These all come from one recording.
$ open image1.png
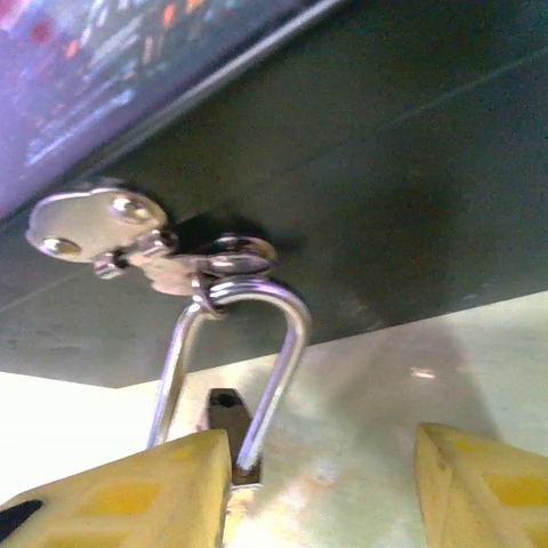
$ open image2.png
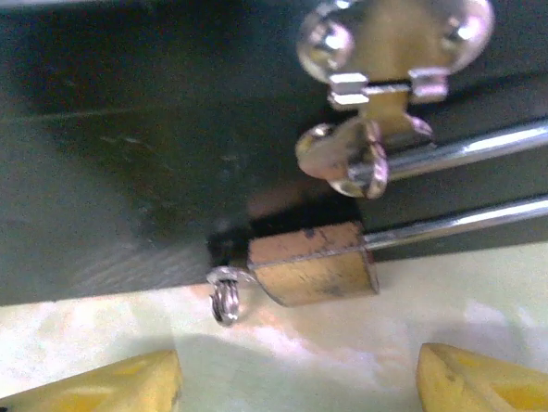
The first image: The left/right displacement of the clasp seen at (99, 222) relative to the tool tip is 31 mm to the left.
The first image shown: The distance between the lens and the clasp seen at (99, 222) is 60 mm.
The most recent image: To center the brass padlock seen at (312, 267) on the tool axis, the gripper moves 3 mm to the right and 28 mm up.
